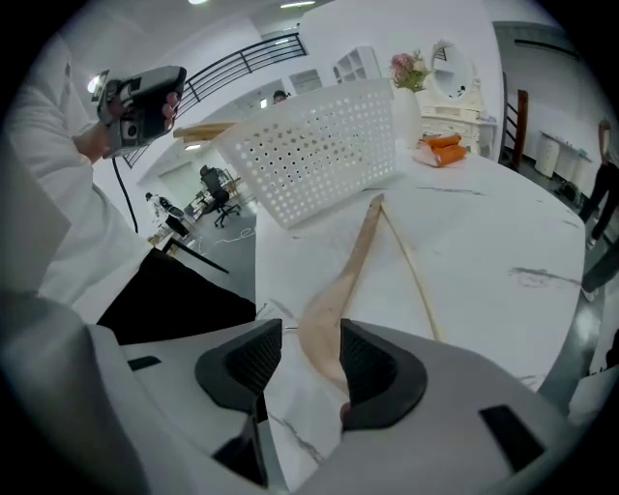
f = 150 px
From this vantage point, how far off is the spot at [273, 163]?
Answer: ~0.215 m
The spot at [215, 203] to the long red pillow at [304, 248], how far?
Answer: can't see any long red pillow
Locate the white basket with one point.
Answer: [319, 155]
